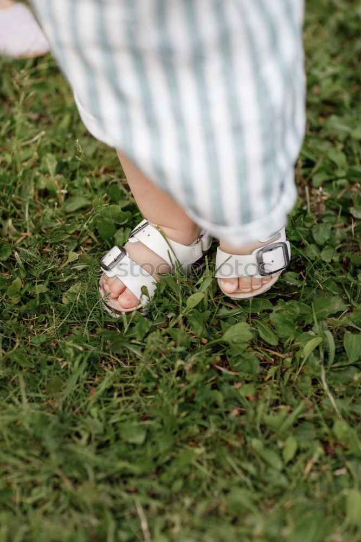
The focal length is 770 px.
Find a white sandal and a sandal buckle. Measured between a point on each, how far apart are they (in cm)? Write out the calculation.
White sandal: at (138, 273), depth ≈ 71.6 cm
Sandal buckle: at (266, 263), depth ≈ 69.8 cm
Difference across the image ≈ 11.8 cm
Depth difference = 71.6 - 69.8 = 1.8 cm
Straight-line distance = √(difference across the image² + depth difference²) = √(11.8² + 1.8²) = 11.9 cm
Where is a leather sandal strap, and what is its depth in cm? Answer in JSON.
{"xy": [167, 246], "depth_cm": 71.2}
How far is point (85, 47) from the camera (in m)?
0.529
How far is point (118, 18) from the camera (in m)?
0.513
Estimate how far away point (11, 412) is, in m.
0.647
